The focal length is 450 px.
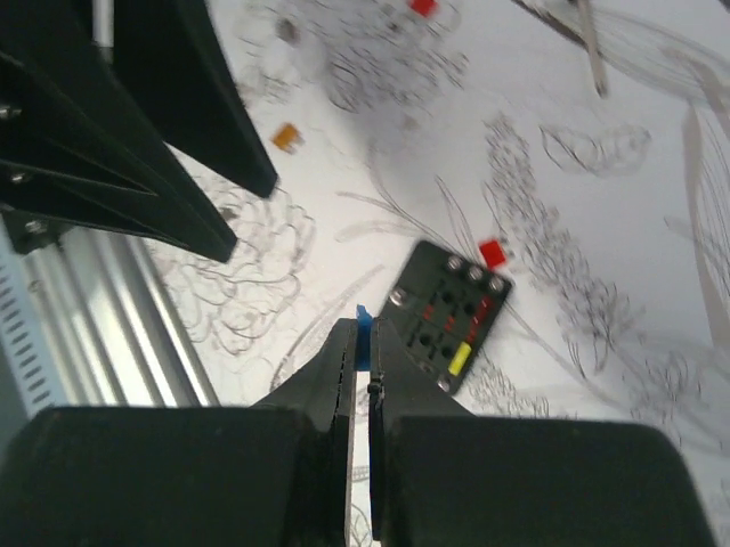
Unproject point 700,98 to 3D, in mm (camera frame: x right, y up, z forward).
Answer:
(208, 111, 278)

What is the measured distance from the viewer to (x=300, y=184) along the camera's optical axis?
1.102 feet

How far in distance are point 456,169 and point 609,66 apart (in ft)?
0.389

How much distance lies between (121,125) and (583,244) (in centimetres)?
26.2

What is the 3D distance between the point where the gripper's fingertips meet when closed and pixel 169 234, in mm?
78

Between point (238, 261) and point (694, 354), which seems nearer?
point (694, 354)

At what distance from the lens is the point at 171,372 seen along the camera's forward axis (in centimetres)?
34.5

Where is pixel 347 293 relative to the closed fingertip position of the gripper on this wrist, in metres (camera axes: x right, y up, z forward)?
(-0.009, 0.006, 0.169)

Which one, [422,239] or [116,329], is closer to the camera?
[422,239]

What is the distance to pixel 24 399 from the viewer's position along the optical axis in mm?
369

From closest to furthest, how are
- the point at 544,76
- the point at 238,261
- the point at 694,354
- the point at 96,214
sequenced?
1. the point at 96,214
2. the point at 694,354
3. the point at 544,76
4. the point at 238,261

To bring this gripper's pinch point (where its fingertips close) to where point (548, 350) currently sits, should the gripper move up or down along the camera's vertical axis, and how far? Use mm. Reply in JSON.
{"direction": "down", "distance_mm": 29}

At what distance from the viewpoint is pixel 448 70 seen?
318 millimetres

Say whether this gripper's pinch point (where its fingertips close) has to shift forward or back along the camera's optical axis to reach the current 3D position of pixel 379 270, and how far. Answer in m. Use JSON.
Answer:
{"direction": "forward", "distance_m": 0.166}

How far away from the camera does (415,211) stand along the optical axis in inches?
12.33

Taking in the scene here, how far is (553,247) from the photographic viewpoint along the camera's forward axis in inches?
11.40

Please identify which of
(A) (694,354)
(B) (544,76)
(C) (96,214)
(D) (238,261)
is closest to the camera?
(C) (96,214)

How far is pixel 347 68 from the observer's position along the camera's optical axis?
337 millimetres

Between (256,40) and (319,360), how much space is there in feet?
1.114

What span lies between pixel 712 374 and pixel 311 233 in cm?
26.9

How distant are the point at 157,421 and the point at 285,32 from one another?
15.04 inches

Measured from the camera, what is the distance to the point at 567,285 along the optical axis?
28.5 centimetres

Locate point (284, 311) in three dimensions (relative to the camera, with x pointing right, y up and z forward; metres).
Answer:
(-0.061, -0.026, 0.328)

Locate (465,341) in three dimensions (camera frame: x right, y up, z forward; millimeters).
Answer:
(60, -40, 277)

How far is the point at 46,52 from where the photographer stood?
0.354 ft

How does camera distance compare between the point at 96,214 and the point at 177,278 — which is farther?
the point at 177,278

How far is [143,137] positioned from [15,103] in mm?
37
